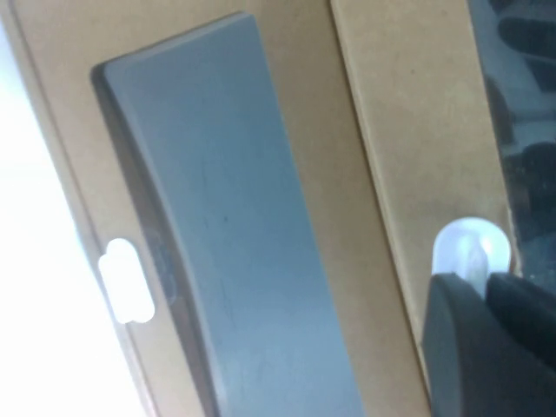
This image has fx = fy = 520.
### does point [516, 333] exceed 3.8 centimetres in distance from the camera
Yep

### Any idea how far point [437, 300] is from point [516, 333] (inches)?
Roughly 0.9 inches in a straight line.

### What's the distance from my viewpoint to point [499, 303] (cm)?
About 10.0 centimetres.

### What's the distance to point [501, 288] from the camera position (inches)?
Roughly 4.1 inches from the viewpoint.

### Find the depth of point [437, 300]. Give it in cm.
Depth: 11.2 centimetres.

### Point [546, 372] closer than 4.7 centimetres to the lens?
Nope

